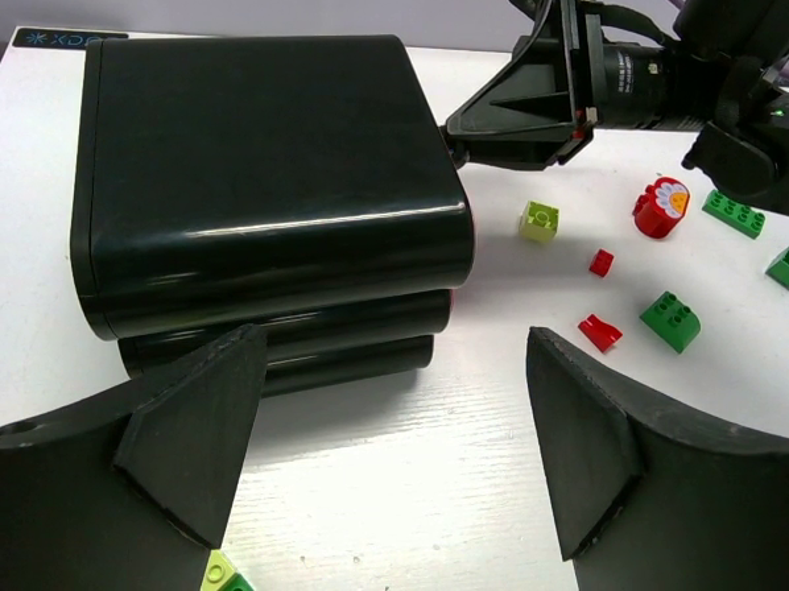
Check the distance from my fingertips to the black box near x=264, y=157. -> About 16.1 centimetres.
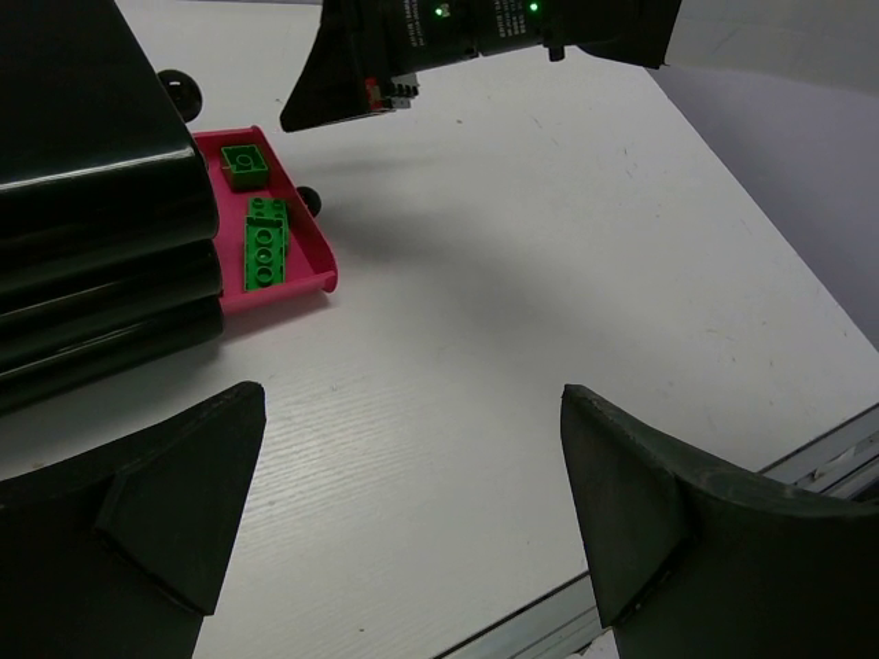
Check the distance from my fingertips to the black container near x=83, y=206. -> About 20.0 centimetres.
